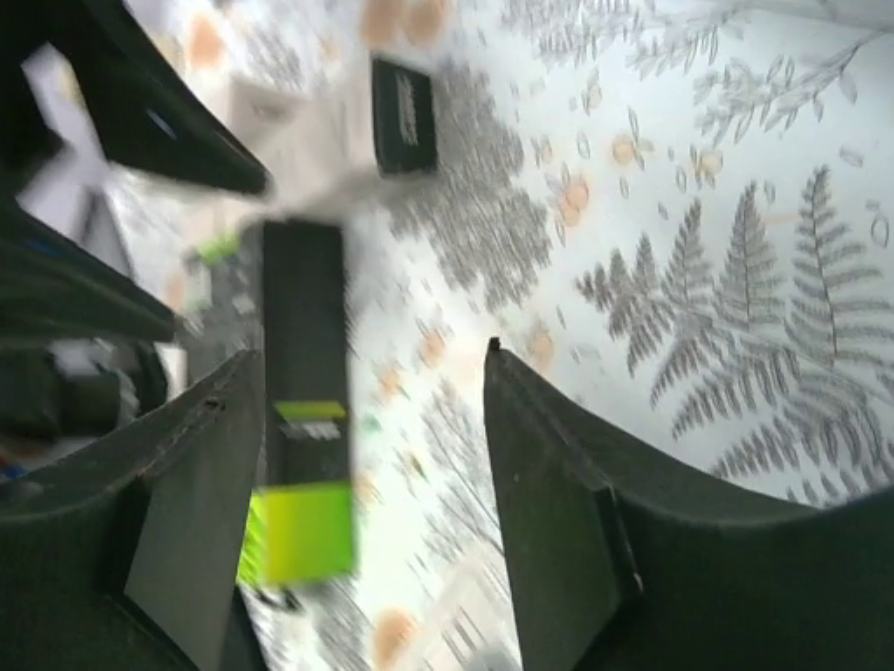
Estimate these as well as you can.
Mirror this picture across its horizontal midline: is the floral cloth at (680, 200) now left or right of centre?
Answer:
Right
With the gripper at the image centre, which of its sides is more likely to bump the floral cloth at (680, 200), left or right?
Answer:
Right
